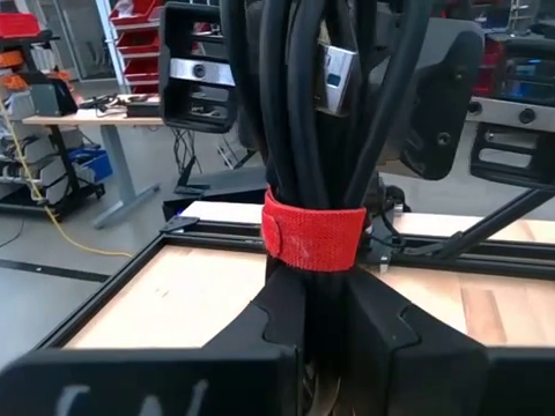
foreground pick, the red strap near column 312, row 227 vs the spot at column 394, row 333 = The spot at column 394, row 333.
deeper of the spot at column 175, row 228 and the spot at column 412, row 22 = The spot at column 175, row 228.
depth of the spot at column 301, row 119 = 3.3 inches.
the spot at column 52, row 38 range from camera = 109.6 inches.
